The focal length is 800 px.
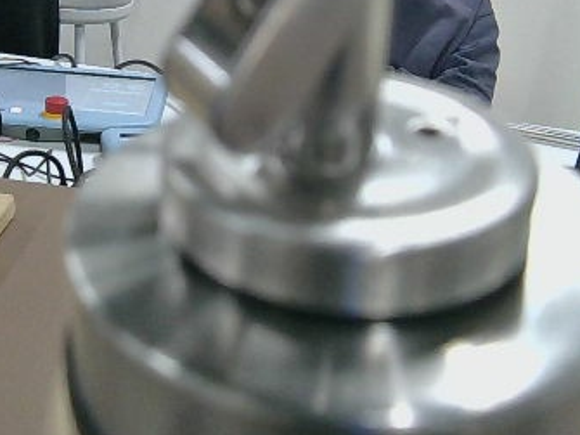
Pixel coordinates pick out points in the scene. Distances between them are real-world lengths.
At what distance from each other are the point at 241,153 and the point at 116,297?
1.40 inches

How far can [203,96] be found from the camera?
144 mm

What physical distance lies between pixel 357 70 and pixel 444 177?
29mm

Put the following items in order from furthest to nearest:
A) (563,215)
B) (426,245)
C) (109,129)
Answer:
(109,129)
(563,215)
(426,245)

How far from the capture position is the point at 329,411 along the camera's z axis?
5.40 inches

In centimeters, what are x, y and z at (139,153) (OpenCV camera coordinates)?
(-3.5, -1.5, 18.4)

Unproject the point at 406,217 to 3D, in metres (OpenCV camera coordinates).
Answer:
(0.020, 0.000, 0.145)

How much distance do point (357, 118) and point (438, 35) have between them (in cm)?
134.6

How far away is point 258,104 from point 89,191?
0.06m

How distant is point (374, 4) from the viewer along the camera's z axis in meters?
0.14

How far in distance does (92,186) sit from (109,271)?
0.03 meters

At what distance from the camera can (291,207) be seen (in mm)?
146

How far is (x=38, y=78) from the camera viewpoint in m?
1.08

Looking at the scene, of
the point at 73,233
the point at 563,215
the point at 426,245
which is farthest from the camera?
the point at 563,215

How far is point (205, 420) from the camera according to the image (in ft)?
0.46

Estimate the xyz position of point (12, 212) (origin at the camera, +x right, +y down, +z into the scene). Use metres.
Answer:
(-0.191, -0.003, 0.541)

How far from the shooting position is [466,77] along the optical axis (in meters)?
1.45

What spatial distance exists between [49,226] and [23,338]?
0.13 metres

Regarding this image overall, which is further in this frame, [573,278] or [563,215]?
[563,215]

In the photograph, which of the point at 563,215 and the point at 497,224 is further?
the point at 563,215

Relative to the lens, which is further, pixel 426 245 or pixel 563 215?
pixel 563 215

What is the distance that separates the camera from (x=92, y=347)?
5.85 inches

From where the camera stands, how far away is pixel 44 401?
390mm
